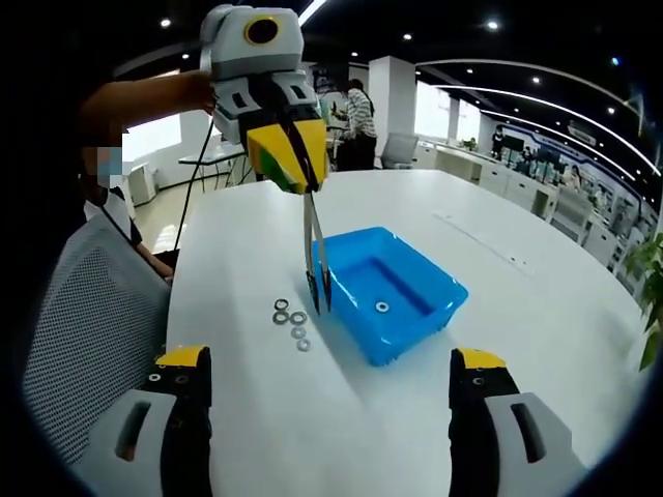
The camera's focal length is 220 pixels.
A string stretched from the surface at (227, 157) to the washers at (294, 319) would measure 655 mm.
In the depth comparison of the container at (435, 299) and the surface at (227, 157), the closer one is the container at (435, 299).
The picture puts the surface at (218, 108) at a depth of 113 mm.
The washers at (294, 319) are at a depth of 237 mm.
